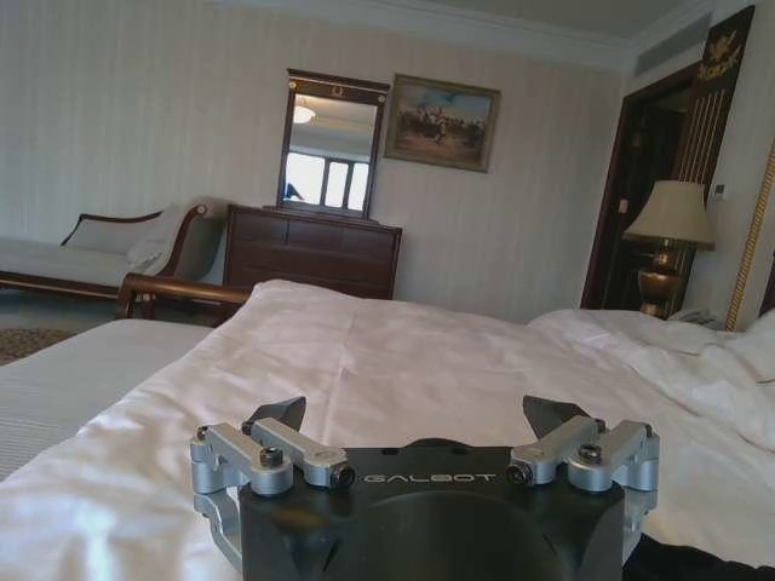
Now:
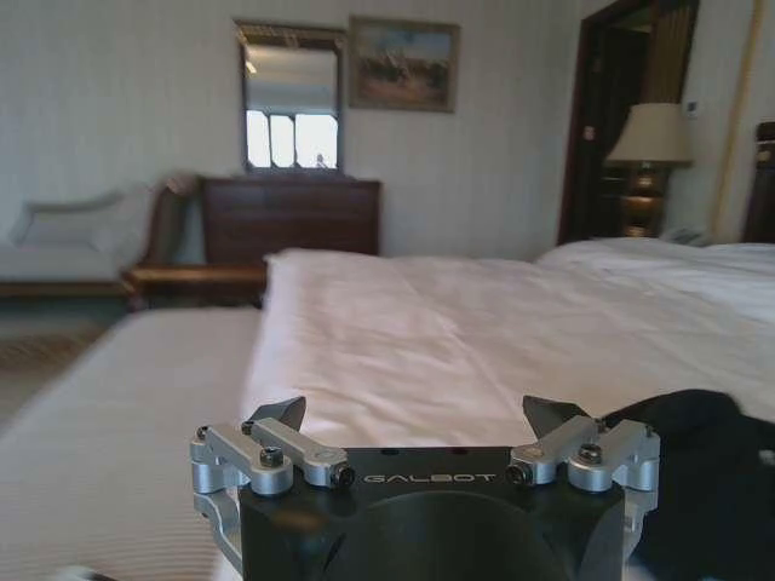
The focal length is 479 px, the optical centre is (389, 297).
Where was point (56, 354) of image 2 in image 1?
hidden
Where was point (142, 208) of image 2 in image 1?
[172, 227]
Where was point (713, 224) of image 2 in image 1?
[731, 312]
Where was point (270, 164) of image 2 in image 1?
[302, 201]
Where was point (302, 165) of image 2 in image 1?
[331, 205]
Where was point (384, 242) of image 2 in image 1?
[400, 288]
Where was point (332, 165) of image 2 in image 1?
[360, 208]
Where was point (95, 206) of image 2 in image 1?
[137, 221]
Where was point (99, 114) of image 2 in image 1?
[157, 140]
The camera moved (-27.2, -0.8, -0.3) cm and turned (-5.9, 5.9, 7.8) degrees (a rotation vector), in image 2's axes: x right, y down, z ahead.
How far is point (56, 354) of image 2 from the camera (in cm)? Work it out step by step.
Same point in image 1: hidden, so can't triangulate
Depth by eye: about 231.0 cm
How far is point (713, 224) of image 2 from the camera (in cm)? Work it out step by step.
Same point in image 1: (731, 312)
Lens distortion: small
Corrected for the turn = (731, 312) rotated by (5.9, -5.9, -7.8) degrees = (659, 223)
Parallax in x = 659 - 713 = -54 px
Pixels from centre = 659 - 389 = 270 px
Depth = (focal length * move right - pixels from centre * move ahead) / parallax = (479 * (-27.2) - 270 * (-0.3)) / (-54) = (-13028.8 - (-81)) / (-54) = -12947.8 / (-54) = 239.8 cm
